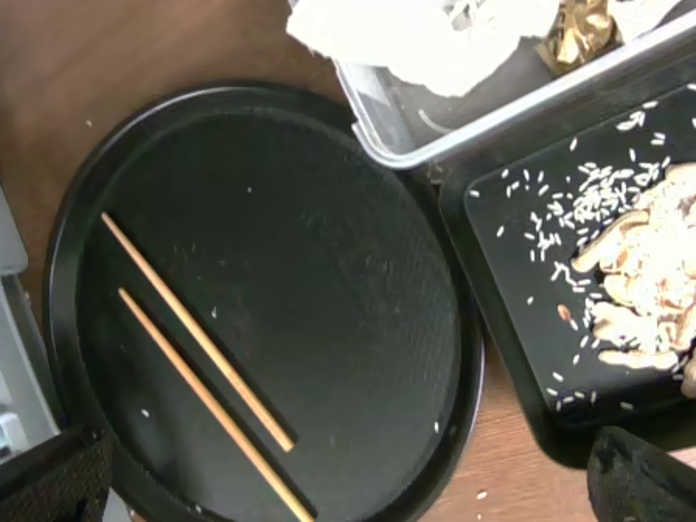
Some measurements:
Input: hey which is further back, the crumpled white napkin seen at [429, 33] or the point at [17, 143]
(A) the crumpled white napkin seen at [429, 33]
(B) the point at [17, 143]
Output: (B) the point at [17, 143]
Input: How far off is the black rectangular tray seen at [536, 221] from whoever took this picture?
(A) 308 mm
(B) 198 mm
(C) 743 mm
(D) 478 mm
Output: (A) 308 mm
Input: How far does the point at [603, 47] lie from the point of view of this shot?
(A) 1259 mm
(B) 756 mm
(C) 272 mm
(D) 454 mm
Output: (C) 272 mm
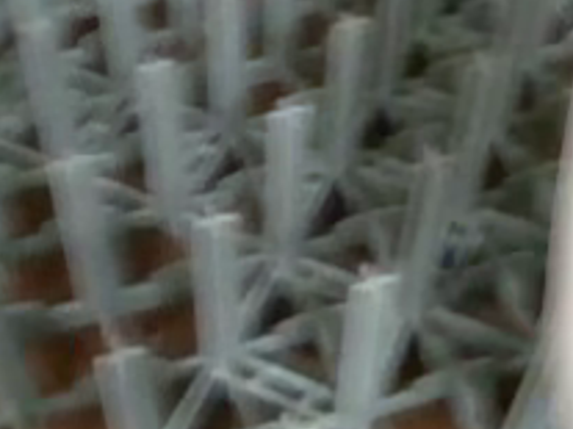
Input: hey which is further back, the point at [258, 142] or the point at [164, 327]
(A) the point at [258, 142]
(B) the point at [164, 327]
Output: (A) the point at [258, 142]
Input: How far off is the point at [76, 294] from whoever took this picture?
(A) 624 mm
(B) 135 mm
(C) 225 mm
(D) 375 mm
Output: (D) 375 mm
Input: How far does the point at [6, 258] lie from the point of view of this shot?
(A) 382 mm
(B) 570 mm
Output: (A) 382 mm
